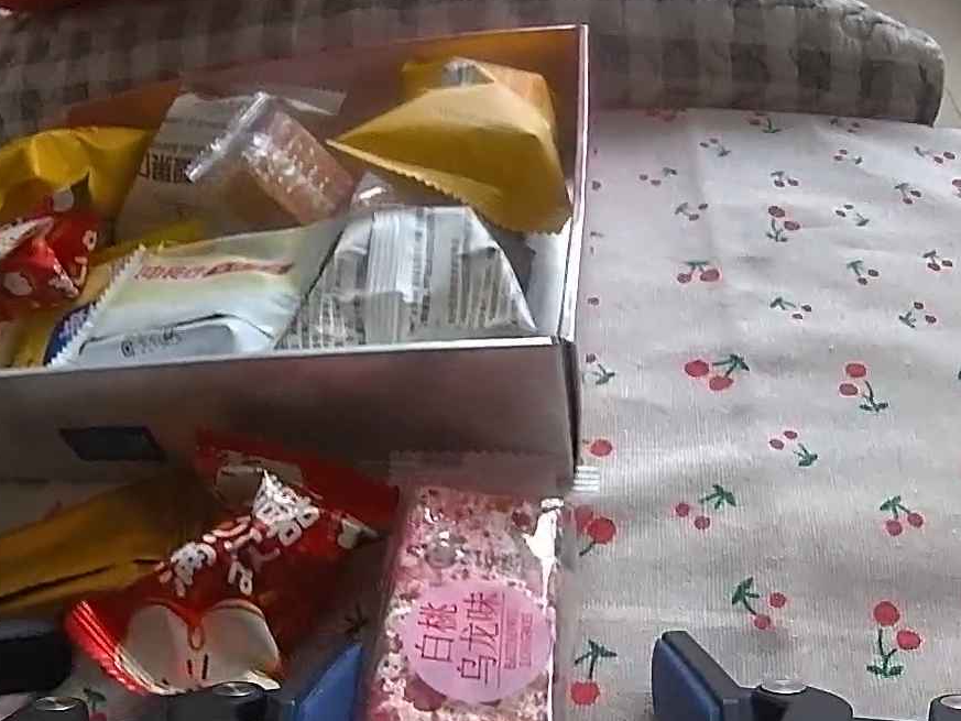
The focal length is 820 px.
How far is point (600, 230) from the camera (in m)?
0.28
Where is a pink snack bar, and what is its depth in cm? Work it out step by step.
Pixel: (471, 651)
Endpoints: (378, 651), (554, 669)
Span in the image = √((554 - 378)² + (669 - 651)²) = 177 px
Real span ≈ 2.8 cm
Depth = focal length · real span / span in the image = 820 · 2.8 / 177 = 13.0 cm
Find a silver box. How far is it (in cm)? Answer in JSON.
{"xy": [335, 408], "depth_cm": 19.0}
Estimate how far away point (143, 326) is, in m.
0.21
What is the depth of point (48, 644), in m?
0.16
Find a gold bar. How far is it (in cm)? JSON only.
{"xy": [62, 553], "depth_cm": 19.4}
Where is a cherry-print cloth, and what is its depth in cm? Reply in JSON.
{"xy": [953, 408], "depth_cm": 20.7}
